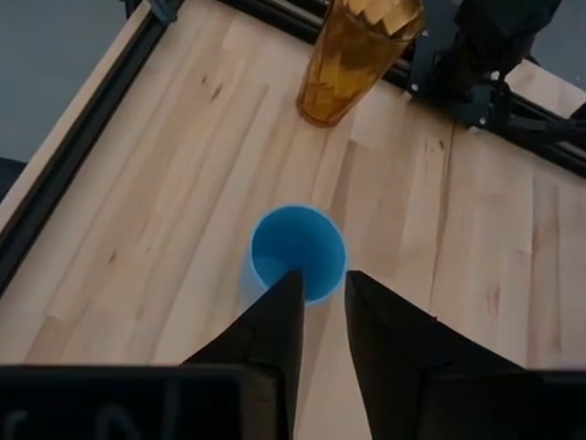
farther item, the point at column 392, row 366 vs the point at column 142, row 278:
The point at column 142, row 278
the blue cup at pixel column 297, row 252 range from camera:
374 mm
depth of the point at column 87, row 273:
347 mm
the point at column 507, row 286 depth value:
478 mm
